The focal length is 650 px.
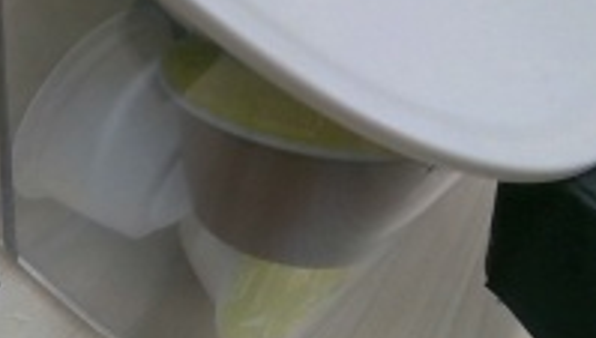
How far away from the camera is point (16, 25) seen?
10.3cm

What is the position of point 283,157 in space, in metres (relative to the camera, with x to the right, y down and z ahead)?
(-0.002, -0.002, 0.094)

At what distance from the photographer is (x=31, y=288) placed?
16.4cm

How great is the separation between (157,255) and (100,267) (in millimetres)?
16

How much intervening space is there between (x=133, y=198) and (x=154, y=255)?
0.050 meters

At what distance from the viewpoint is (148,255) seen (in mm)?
178

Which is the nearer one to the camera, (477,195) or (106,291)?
(106,291)

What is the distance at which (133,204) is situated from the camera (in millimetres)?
133

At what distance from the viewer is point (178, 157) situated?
129 mm

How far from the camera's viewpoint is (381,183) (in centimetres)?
9.9

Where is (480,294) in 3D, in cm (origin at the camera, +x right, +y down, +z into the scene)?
(5.5, 3.9, 21.8)

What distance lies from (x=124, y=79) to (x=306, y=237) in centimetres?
4.6

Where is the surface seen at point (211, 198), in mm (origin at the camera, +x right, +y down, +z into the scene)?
(-15, 5, 111)

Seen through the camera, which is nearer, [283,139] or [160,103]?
[283,139]

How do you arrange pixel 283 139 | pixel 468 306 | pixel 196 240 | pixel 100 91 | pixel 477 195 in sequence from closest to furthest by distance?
pixel 283 139, pixel 100 91, pixel 196 240, pixel 468 306, pixel 477 195

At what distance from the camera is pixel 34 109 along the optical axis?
0.118 m

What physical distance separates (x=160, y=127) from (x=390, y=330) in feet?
0.342

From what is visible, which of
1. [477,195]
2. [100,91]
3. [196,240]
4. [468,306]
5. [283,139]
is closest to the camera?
[283,139]

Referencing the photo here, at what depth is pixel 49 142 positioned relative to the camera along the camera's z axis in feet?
0.410

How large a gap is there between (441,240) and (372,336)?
4.7 cm

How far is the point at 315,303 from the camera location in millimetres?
190

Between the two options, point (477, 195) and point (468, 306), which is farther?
point (477, 195)
